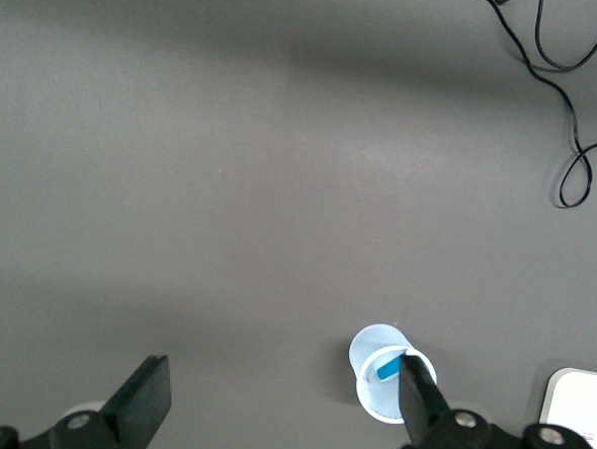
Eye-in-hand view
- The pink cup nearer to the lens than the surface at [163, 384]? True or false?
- Not found
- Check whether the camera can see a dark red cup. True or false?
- False
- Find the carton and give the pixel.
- No carton visible
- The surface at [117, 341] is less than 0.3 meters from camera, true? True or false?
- False
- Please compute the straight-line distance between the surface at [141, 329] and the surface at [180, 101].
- Roughly 0.306 meters
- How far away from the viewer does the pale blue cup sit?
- Roughly 0.472 meters
